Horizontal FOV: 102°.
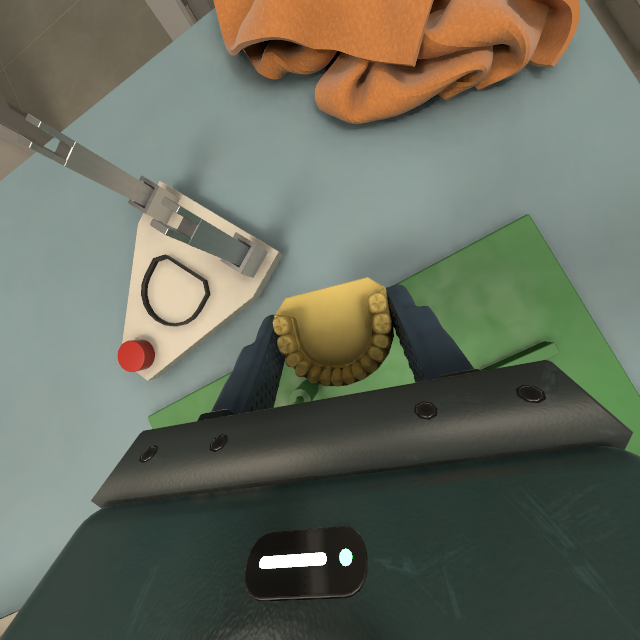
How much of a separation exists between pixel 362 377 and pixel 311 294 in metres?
0.052

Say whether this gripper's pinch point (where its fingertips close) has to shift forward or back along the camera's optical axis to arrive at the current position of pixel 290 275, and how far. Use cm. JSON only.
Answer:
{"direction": "forward", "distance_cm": 10.5}

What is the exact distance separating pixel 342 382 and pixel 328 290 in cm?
4.9

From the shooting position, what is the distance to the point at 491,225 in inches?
8.88

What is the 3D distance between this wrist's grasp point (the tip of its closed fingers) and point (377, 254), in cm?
11.7

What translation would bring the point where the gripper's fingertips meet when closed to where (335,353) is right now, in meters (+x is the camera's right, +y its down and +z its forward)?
(0.000, 0.021, -0.014)

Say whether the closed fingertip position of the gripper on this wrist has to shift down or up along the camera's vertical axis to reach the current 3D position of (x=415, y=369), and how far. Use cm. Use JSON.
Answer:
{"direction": "down", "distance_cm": 2.1}

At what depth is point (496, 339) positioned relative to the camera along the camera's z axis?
0.219 metres

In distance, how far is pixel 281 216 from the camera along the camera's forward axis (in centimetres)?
25.9

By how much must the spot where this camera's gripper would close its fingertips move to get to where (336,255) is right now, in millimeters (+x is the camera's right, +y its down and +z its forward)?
(8, -60, 97)

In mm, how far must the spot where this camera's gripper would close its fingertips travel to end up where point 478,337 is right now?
147

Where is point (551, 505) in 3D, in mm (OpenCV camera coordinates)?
(33, 26, 36)

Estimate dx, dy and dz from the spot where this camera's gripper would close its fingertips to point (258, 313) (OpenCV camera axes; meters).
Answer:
(-0.072, -0.004, 0.112)

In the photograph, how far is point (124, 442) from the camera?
294 mm

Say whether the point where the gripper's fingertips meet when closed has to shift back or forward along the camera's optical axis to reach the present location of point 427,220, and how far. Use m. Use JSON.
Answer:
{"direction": "forward", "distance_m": 0.082}

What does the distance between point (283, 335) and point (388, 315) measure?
0.052 m

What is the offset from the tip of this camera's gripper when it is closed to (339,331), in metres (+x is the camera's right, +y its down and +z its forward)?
(0.002, 0.009, -0.015)

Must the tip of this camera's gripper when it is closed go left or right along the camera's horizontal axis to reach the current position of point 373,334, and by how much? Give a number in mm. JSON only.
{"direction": "right", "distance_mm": 18}

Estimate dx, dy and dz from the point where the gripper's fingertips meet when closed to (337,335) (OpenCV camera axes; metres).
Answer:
(0.001, 0.011, -0.014)

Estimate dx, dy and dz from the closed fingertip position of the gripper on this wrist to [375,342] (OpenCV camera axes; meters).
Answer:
(0.017, 0.014, -0.033)
